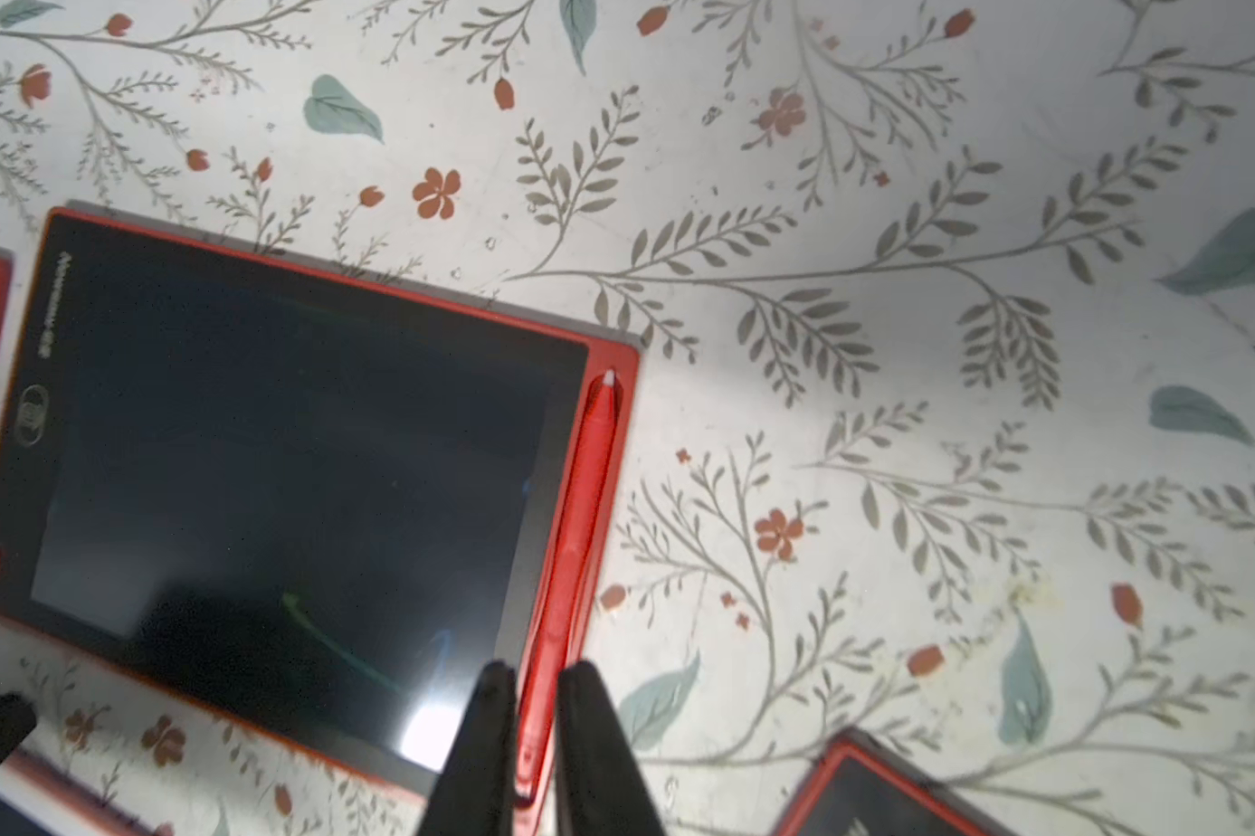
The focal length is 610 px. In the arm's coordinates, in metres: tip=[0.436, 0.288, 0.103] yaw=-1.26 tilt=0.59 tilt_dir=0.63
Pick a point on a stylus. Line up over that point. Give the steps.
Stylus: pixel (580, 514)
Going straight down, the gripper lands at: (611, 563)
Error right in the image ≈ -0.008 m
Error up in the image ≈ 0.014 m
Image right, in the arm's axes = (cos(yaw), sin(yaw)) = (cos(-1.26), sin(-1.26)) = (0.306, -0.952)
Image up, in the arm's axes = (-sin(yaw), cos(yaw)) = (0.952, 0.306)
Move = error right × image right + error up × image up = -0.008 × (0.306, -0.952) + 0.014 × (0.952, 0.306) = (0.011, 0.012) m
Target = tip + move = (0.436, 0.288) + (0.011, 0.012) = (0.447, 0.300) m
Distance to move = √(0.011² + 0.012²) = 0.016 m
Lined up before moving (within 0.02 m)? 0.016 < 0.02, so yes
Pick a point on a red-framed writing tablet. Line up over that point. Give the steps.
Red-framed writing tablet: pixel (288, 494)
Going straight down, the gripper lands at: (611, 563)
Error right in the image ≈ -0.106 m
Error up in the image ≈ 0.015 m
Image right, in the arm's axes = (cos(yaw), sin(yaw)) = (cos(-1.26), sin(-1.26)) = (0.306, -0.952)
Image up, in the arm's axes = (-sin(yaw), cos(yaw)) = (0.952, 0.306)
Move = error right × image right + error up × image up = -0.106 × (0.306, -0.952) + 0.015 × (0.952, 0.306) = (-0.018, 0.106) m
Target = tip + move = (0.436, 0.288) + (-0.018, 0.106) = (0.418, 0.394) m
Distance to move = √((-0.018)² + 0.106²) = 0.108 m
Lined up before moving (within 0.02 m)? 0.108 ≥ 0.02, so no
